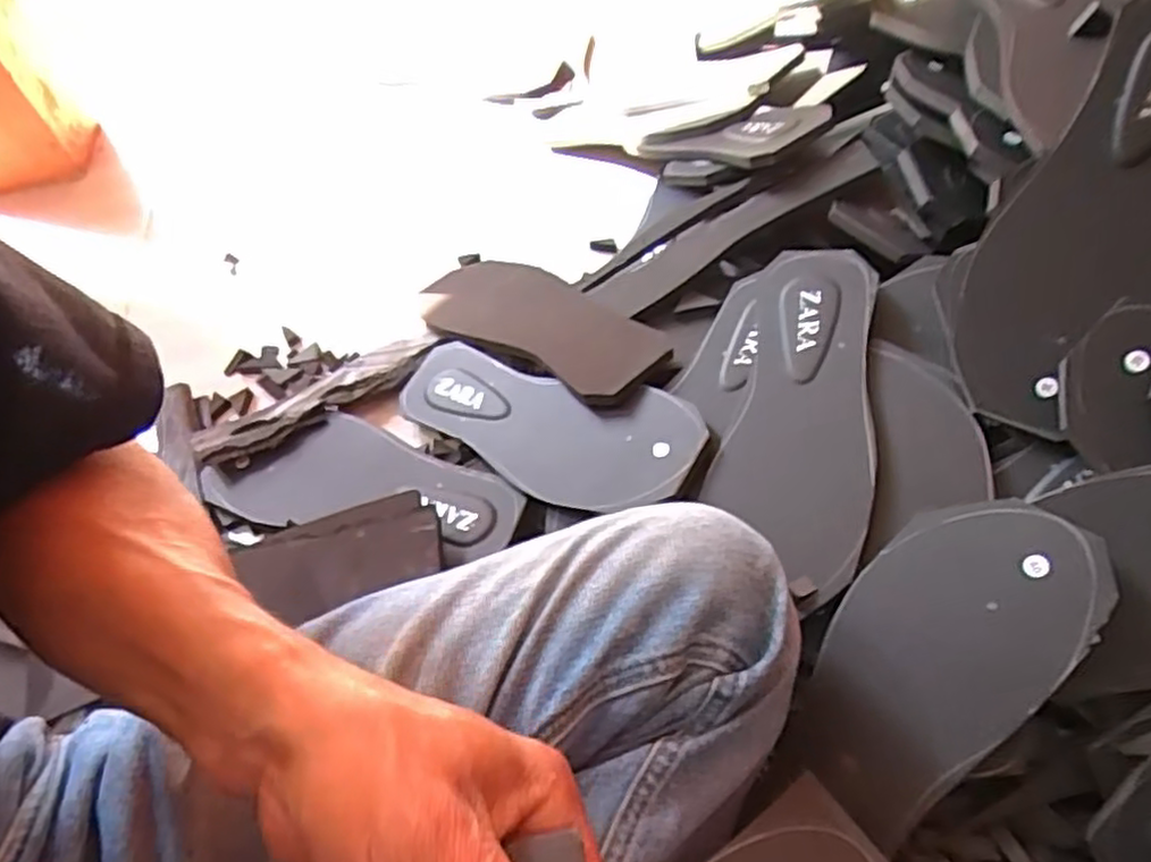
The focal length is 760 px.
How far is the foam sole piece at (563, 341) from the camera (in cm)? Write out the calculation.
Opposite edges: (440, 277), (647, 374)
Actual size ≈ 18.3 cm
Size in the image = √((647 - 440)² + (374 - 277)²) = 229 px
Distance = focal length × actual size / size in the image = 760 × 18.3 / 229 = 60.7 cm
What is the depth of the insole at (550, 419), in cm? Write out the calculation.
Opposite edges: (399, 397), (692, 467)
Actual size ≈ 21.8 cm
Size in the image = √((692 - 399)² + (467 - 397)²) = 301 px
Distance = focal length × actual size / size in the image = 760 × 21.8 / 301 = 55.0 cm
